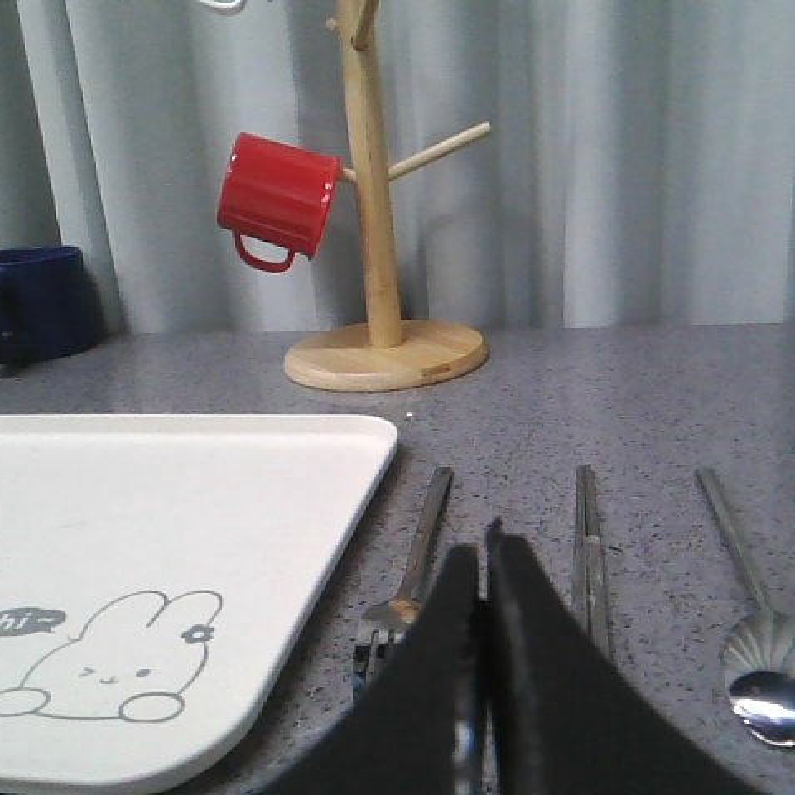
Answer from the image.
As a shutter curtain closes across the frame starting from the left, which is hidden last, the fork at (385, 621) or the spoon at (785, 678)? the spoon
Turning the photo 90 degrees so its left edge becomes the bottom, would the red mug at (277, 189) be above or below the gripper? below
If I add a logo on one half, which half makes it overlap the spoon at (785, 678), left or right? right
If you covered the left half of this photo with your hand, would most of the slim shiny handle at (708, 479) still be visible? yes
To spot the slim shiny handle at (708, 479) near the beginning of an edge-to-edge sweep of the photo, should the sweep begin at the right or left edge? right
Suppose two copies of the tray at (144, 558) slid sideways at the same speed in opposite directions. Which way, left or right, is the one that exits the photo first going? left
